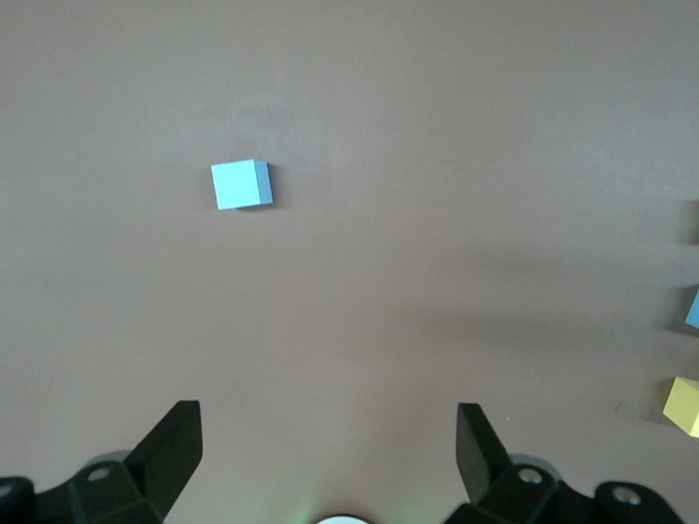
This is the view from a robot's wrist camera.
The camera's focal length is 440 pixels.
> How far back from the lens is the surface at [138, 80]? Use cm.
63.2
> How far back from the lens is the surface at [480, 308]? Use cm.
63.5
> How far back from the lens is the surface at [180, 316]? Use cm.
68.7
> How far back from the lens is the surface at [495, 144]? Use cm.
59.5
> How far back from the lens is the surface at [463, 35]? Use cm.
57.7
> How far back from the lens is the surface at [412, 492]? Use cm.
69.7
